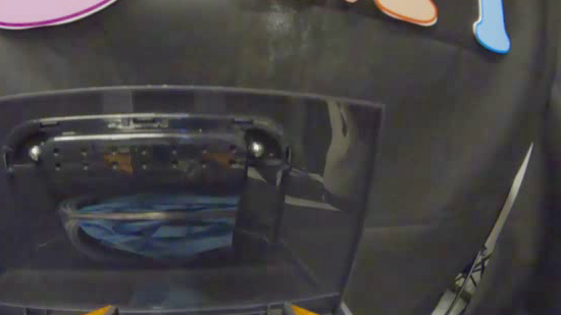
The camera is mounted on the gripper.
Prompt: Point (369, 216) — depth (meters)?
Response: 0.534 meters.

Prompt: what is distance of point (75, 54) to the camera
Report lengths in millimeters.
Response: 317 millimeters.

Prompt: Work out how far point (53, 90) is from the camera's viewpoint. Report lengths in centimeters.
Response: 32.2 centimeters.

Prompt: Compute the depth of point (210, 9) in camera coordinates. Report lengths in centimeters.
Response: 34.8 centimeters.

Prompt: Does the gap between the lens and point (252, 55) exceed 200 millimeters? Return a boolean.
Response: True

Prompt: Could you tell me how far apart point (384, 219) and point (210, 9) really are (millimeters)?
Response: 452 millimeters.

